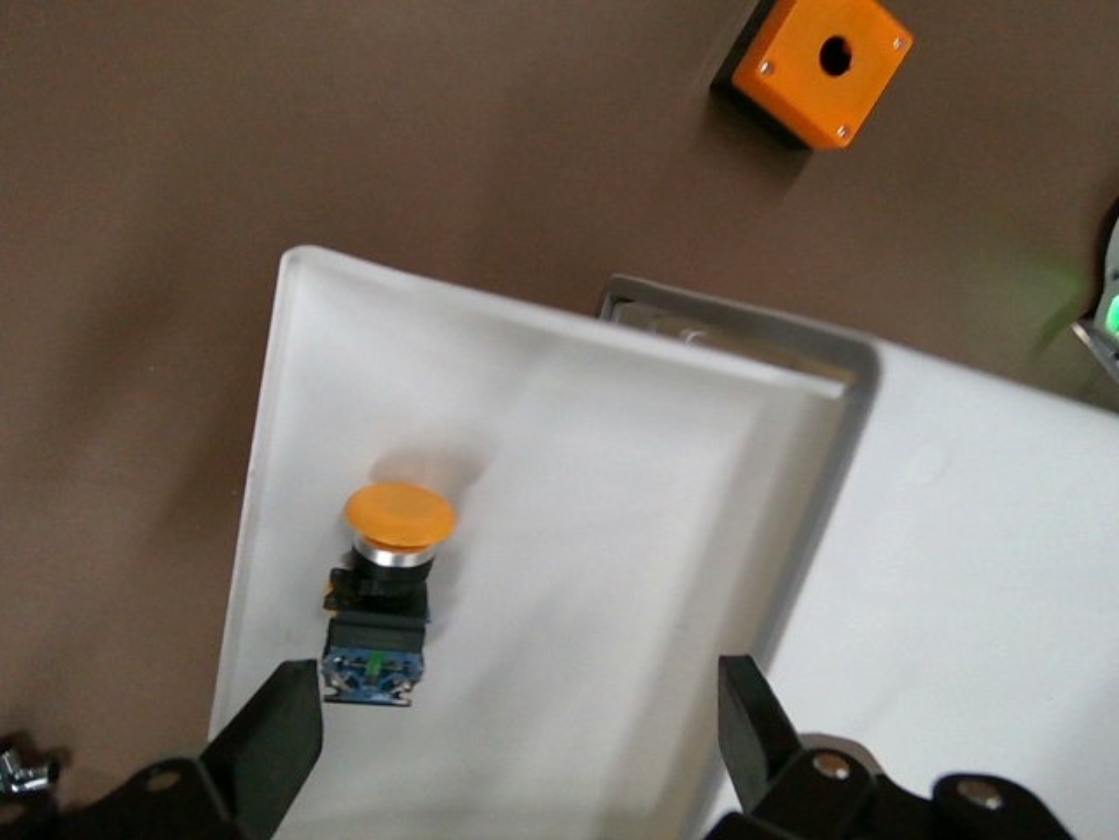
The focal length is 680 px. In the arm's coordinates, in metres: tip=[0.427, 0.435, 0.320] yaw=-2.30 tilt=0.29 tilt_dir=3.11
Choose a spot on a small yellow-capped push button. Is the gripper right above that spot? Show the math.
Small yellow-capped push button: at (403, 517)
Spot straight below the gripper: (480, 484)
Offset right in the image ~ -0.029 m
Offset up in the image ~ -0.002 m
Image right, in the arm's axes = (cos(yaw), sin(yaw)) = (cos(-2.30), sin(-2.30)) = (-0.666, -0.746)
Image up, in the arm's axes = (-sin(yaw), cos(yaw)) = (0.746, -0.666)
Move = offset right * image right + offset up * image up = -0.029 * (-0.666, -0.746) + (-0.002) * (0.746, -0.666) = (0.018, 0.023) m
New position = tip + move = (0.427, 0.435) + (0.018, 0.023) = (0.445, 0.458) m
Distance to move = sqrt(0.018**2 + 0.023**2) = 0.029 m
Lined up (within 0.02 m)? 0.029 >= 0.02, so no
